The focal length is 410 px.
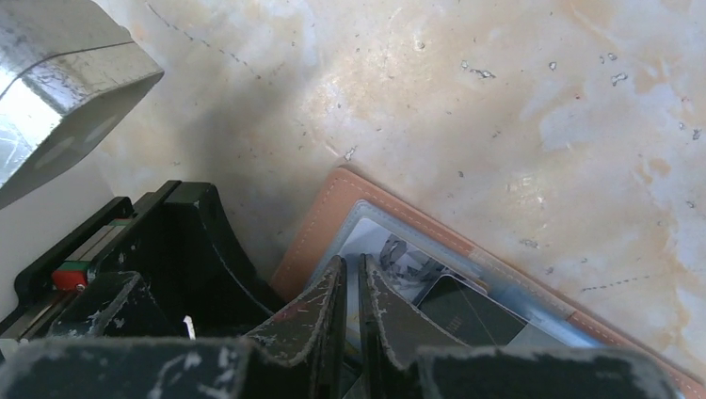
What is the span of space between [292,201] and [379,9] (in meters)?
0.076

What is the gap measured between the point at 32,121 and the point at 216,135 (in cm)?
8.5

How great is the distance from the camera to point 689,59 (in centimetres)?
11.1

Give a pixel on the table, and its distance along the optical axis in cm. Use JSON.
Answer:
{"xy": [491, 90], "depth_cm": 12.8}

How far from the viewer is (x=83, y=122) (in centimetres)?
8.8

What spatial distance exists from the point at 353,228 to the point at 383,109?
4.4 centimetres

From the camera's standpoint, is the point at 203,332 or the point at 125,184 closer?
the point at 203,332

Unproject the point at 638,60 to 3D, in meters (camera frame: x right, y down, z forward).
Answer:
(0.083, -0.040, 0.115)

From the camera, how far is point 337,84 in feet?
0.463

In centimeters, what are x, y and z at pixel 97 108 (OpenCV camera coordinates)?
(-5.4, -1.9, 8.8)

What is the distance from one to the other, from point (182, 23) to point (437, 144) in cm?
10.2

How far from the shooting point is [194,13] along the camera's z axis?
0.481 ft

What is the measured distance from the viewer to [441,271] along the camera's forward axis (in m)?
0.144

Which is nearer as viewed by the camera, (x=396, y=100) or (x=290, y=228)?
(x=396, y=100)

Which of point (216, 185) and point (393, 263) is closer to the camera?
point (393, 263)

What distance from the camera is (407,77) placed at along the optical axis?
134 mm

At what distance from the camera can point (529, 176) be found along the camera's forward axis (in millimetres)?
134

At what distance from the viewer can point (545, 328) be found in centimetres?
14.4

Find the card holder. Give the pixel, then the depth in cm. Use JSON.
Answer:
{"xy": [317, 226], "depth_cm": 16.0}
